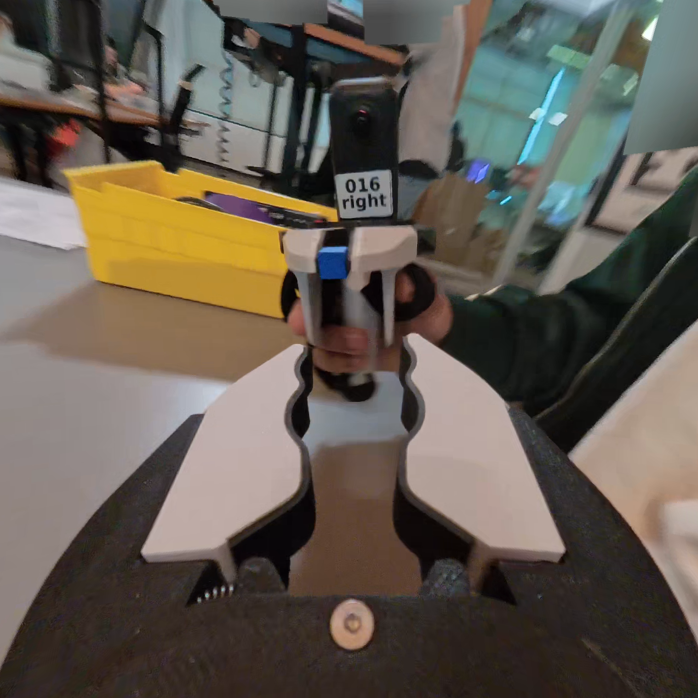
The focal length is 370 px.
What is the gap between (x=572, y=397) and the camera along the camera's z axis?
12.65 inches

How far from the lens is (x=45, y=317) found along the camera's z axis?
1.064 feet

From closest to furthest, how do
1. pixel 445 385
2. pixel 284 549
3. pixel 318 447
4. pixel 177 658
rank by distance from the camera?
pixel 177 658, pixel 284 549, pixel 445 385, pixel 318 447

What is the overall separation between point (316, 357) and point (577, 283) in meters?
0.287

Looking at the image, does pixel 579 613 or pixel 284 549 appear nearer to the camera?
pixel 579 613

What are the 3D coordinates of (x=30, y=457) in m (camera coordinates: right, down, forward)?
(-0.173, 0.060, 0.203)

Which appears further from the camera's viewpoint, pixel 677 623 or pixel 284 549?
pixel 284 549

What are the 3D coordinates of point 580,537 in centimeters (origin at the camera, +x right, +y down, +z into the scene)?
(4.0, 3.3, 6.1)

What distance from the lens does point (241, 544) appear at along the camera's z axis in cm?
6.3

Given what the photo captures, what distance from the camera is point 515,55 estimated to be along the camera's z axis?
14.921 ft

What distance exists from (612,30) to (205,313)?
13.999 ft

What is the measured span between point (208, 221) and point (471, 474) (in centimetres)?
36.5

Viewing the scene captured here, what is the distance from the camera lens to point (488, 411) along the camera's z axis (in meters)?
0.092

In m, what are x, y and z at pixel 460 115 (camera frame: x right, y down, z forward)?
(1.434, -2.950, 4.894)

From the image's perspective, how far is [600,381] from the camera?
30.2 cm

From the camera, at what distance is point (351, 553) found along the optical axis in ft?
0.641

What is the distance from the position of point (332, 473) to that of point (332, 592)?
0.078 meters

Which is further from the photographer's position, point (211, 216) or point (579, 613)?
point (211, 216)

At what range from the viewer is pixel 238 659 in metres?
0.045

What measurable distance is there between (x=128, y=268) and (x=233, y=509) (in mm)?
400

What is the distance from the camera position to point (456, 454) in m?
0.079

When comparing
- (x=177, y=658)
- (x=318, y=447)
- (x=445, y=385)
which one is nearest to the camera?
(x=177, y=658)

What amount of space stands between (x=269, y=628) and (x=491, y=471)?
5.0 centimetres
